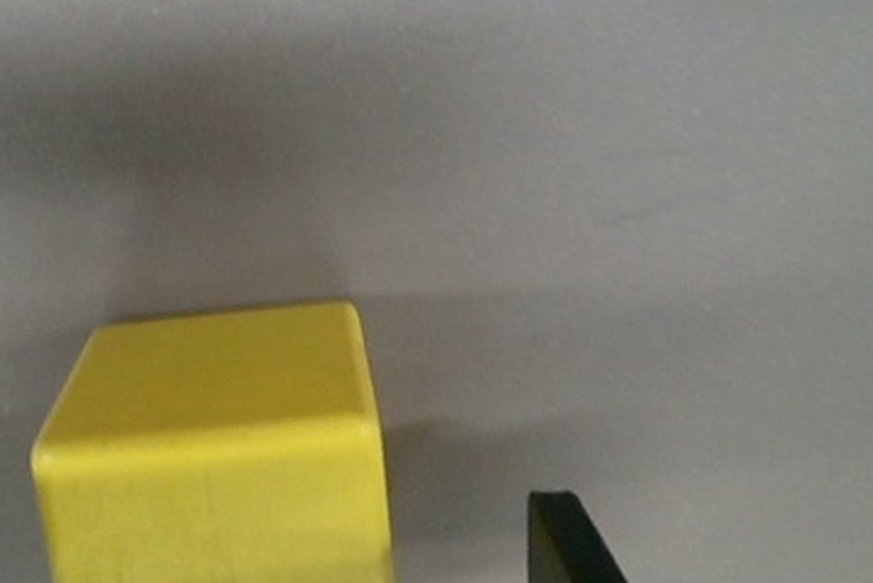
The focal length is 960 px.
Quick one: fingertip distance to the block seen at (220, 547)? Answer in mm. Format: JSON
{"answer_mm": 31}
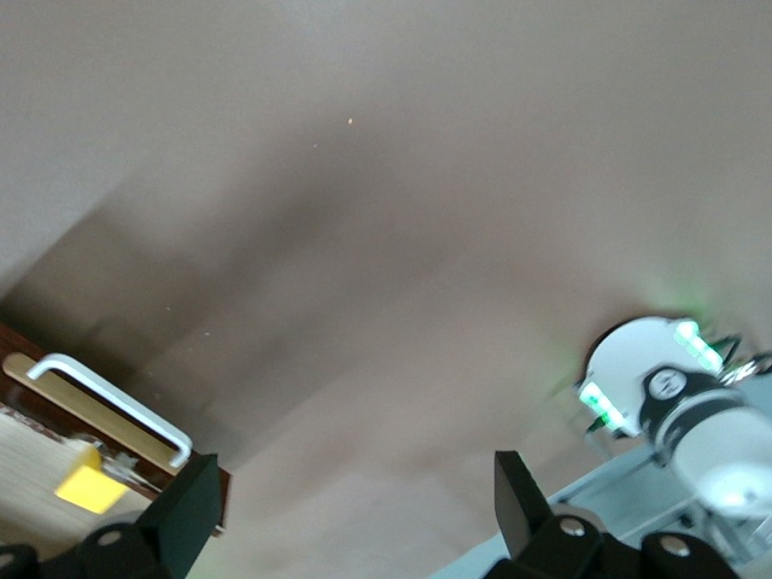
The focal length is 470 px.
Quick one: fingertip distance to the handle seen at (115, 396)? Answer in mm. Format: JSON
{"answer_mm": 368}
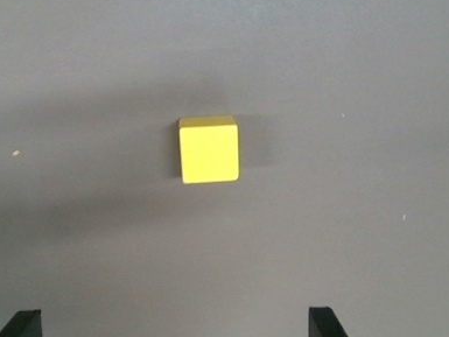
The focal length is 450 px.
Quick one: fingertip distance to the yellow block? Answer in mm. Format: JSON
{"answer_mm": 242}
